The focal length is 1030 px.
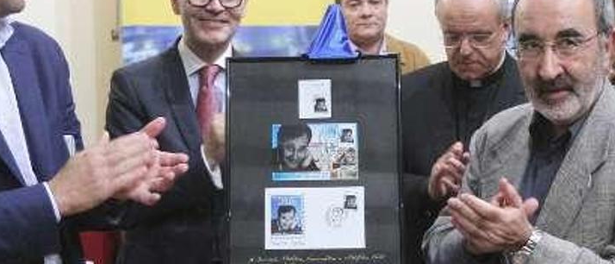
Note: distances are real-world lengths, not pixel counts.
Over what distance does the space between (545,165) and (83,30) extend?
3239mm

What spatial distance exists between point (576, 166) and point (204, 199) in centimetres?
91

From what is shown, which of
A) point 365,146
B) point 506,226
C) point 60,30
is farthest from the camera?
point 60,30

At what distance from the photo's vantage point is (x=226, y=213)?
2120mm

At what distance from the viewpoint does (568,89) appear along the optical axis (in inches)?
78.4

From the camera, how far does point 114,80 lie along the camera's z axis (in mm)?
2613

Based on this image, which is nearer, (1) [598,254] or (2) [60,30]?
(1) [598,254]

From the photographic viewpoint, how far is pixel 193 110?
8.35ft

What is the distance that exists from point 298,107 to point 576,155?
59cm

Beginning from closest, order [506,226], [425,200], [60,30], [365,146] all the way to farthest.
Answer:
[506,226], [365,146], [425,200], [60,30]

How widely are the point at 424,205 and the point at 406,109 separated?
320 millimetres

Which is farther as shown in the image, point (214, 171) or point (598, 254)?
point (214, 171)

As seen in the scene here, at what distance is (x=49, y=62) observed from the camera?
2096 millimetres

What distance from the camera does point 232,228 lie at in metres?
2.11

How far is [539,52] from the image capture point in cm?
201

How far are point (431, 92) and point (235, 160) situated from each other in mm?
827

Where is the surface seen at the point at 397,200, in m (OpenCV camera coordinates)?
(0.18, 0.14, 2.11)

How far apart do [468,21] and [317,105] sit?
0.72 meters

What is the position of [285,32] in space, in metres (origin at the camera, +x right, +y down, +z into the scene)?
(-0.10, -0.46, 4.82)

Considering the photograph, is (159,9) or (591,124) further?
(159,9)

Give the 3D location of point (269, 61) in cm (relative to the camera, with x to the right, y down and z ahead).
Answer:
(-8, -15, 219)

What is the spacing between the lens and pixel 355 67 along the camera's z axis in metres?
2.17

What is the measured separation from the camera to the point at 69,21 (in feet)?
15.7
